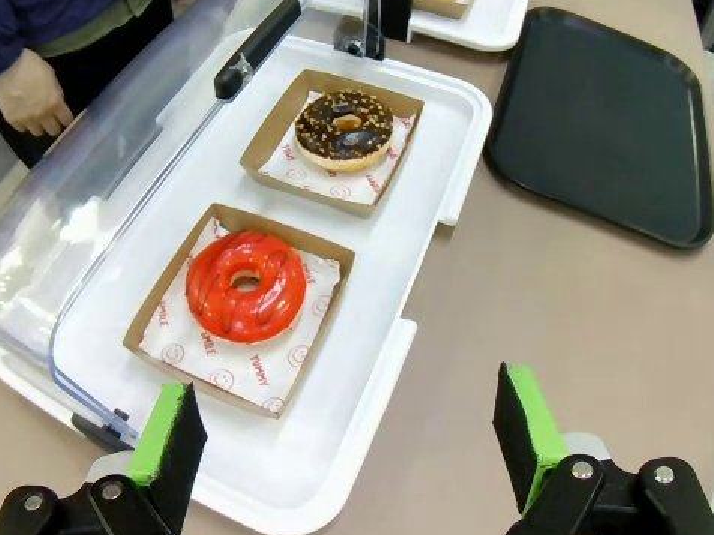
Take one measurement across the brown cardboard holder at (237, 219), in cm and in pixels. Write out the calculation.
Real span ≈ 13.8 cm
Edges: (166, 268), (321, 342)
Span in pixels = √((321 - 166)² + (342 - 268)²) = 172 px
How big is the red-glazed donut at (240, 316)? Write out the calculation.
Real span ≈ 9.2 cm
Edges: (189, 267), (302, 305)
Span in pixels = √((302 - 189)² + (305 - 267)²) = 119 px
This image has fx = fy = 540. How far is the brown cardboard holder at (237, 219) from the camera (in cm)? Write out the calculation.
Depth = focal length · real span / span in pixels = 540 · 13.8 / 172 = 43.3 cm
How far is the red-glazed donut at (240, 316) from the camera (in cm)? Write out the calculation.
Depth = focal length · real span / span in pixels = 540 · 9.2 / 119 = 41.7 cm
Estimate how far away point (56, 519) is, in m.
0.084
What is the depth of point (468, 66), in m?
0.598
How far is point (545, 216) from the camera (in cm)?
47.9
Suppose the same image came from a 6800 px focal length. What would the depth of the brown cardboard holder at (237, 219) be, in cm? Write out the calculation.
Depth = focal length · real span / span in pixels = 6800 · 13.8 / 172 = 545.6 cm
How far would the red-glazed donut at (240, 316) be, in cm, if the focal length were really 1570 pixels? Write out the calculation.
Depth = focal length · real span / span in pixels = 1570 · 9.2 / 119 = 121.4 cm
